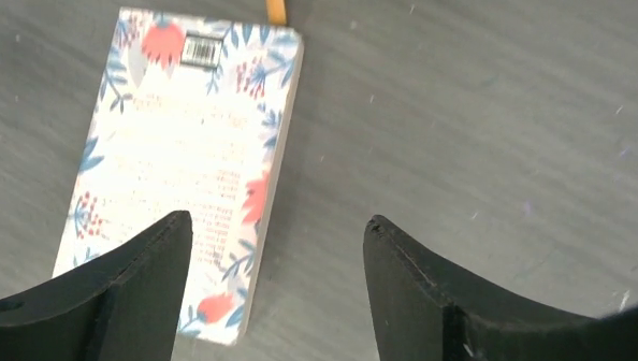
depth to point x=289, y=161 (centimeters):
31.7
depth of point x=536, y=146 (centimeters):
31.9
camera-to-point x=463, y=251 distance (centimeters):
31.2
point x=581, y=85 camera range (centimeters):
32.3
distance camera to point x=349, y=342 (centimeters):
30.7
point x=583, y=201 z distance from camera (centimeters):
31.6
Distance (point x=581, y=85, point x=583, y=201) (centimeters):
7.8
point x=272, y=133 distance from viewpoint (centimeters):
28.6
